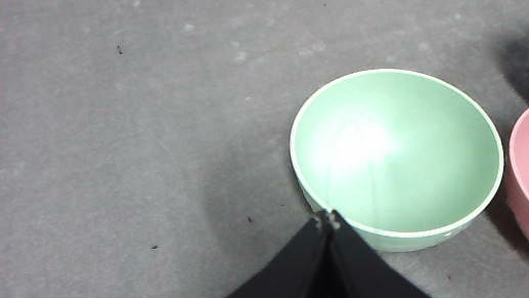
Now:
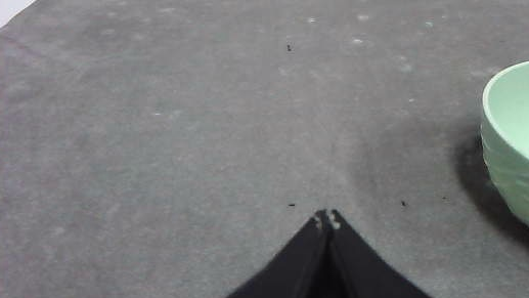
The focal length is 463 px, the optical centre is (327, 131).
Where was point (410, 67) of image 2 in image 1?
[244, 55]
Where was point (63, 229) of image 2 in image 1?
out of view
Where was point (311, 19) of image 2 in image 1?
[137, 2]
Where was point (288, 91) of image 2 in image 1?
[129, 112]
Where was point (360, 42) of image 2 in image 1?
[192, 28]
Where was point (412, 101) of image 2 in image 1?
[249, 100]
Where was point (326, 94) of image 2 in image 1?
[168, 108]
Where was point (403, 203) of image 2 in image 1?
[249, 219]
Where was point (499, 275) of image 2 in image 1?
hidden
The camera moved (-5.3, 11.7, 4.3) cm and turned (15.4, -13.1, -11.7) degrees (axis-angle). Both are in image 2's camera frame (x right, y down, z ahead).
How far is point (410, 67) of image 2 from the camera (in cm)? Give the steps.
Same point in image 1: (244, 55)
Lens distortion: small
With the camera's turn undone = (244, 55) rotated by (-15.4, 13.1, 11.7) degrees = (355, 176)
Parallax in y = 176 − 67 = 109 px
Pixels from centre = 176 − 131 = 45 px
Depth = (focal length × move down − pixels from centre × move ahead) ÷ parallax = (463 × 11.7 − 45 × 4.3) ÷ 109 = (5417.1 − 193.5) ÷ 109 = 5223.6 ÷ 109 = 47.9 cm
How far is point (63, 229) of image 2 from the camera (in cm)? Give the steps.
Same point in image 1: out of view, so can't triangulate
Estimated depth ≈ 29.1 cm
